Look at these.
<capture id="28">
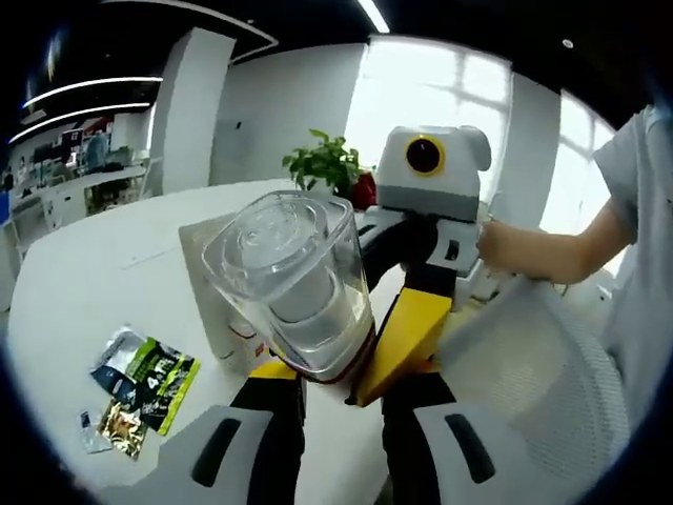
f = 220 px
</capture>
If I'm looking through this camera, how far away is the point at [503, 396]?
15.0 cm
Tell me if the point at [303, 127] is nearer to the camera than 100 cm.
no
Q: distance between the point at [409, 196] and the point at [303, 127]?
285.5 cm
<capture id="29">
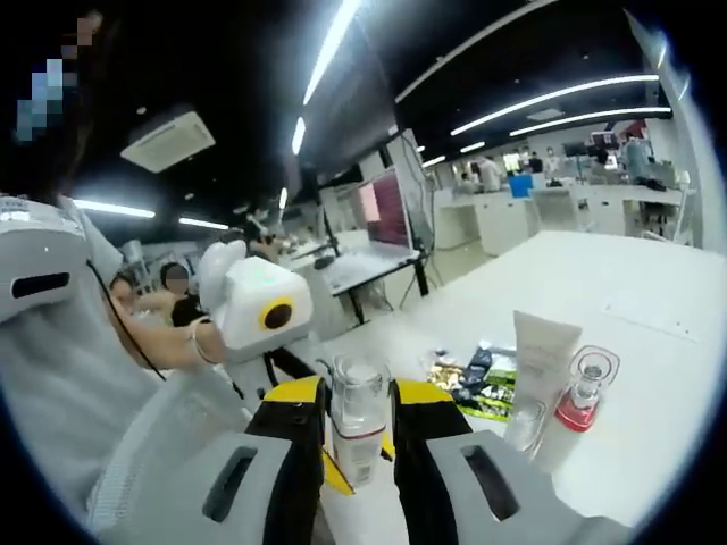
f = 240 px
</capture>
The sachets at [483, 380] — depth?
31.2 cm
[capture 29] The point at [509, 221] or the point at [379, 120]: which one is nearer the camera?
the point at [379, 120]
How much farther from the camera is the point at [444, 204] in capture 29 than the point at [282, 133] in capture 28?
79.9 cm
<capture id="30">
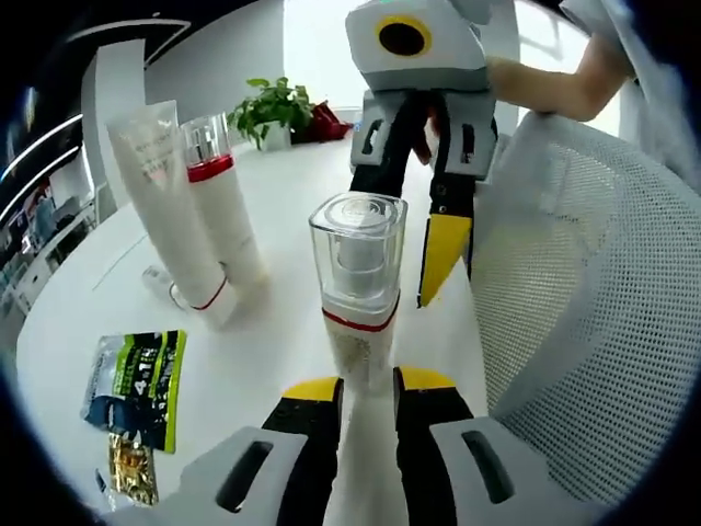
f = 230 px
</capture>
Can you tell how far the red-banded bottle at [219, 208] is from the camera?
15.6 cm
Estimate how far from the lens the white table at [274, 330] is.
17.9 cm
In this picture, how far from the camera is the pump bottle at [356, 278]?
7.7 cm
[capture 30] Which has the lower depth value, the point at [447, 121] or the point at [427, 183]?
the point at [447, 121]
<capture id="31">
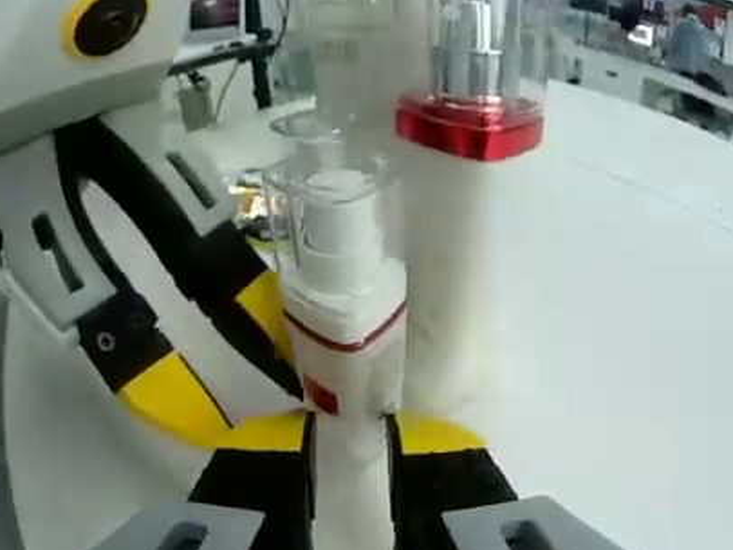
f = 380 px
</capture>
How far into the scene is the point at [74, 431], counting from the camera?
14.8 cm
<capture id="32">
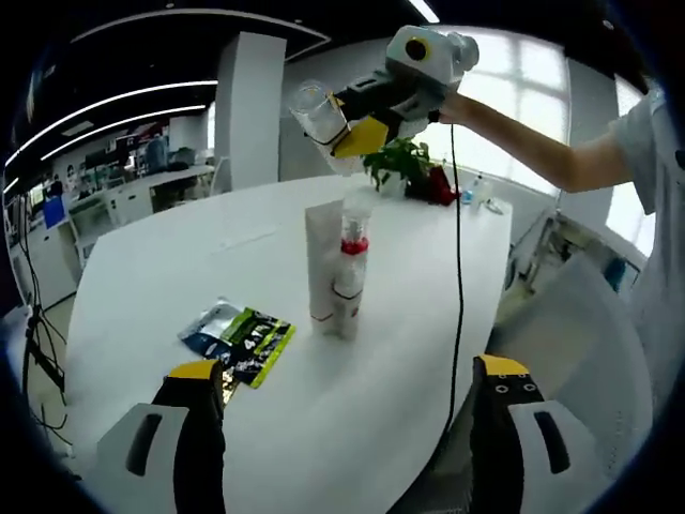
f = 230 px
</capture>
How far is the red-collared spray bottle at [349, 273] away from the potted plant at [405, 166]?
86.2 cm
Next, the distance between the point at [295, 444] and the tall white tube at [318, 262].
20.8 cm
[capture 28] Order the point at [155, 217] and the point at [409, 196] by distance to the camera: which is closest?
the point at [409, 196]
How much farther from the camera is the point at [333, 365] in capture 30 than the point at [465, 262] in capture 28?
5.7 cm
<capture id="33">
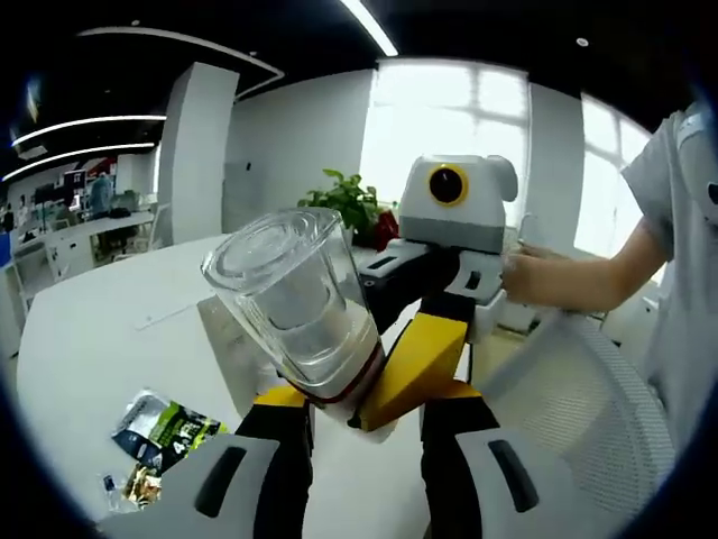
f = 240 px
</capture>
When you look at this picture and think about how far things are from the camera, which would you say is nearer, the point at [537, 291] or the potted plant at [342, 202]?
the point at [537, 291]
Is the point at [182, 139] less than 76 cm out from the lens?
no
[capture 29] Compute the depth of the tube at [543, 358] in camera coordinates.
13.3 cm
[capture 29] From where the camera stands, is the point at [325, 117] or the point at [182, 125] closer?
the point at [325, 117]
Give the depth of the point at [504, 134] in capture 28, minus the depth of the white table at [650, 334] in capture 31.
144.1 cm
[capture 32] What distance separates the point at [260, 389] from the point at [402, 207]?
86.2 cm
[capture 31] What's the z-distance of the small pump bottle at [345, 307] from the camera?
8.8 cm
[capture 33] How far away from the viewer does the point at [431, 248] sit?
16.0 cm
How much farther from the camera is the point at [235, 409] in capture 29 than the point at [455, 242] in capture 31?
15.7 cm
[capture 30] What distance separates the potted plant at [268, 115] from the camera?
72.9 cm
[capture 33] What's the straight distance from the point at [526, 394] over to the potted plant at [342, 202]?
91.8 cm
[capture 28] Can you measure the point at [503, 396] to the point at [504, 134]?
256.3 cm
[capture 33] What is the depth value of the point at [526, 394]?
20.9 cm
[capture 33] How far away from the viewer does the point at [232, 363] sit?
17.4 cm
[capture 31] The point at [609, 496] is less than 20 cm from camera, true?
yes
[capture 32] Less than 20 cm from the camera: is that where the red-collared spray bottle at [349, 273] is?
no
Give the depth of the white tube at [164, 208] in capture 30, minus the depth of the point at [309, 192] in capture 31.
3.4 cm
